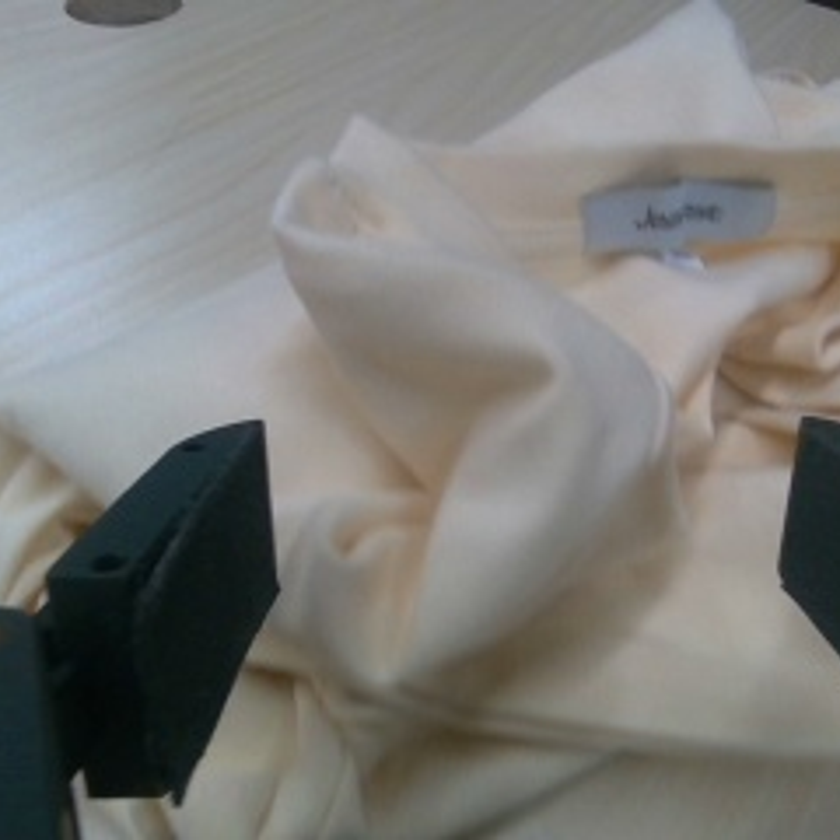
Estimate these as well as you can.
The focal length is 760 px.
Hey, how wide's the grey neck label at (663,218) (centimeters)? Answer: It measures about 1.4 centimeters.
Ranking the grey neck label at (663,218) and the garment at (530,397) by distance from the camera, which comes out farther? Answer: It's the grey neck label.
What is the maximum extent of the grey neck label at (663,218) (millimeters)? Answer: About 45 millimeters.
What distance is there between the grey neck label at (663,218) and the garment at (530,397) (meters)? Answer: It comes to 0.095 meters.
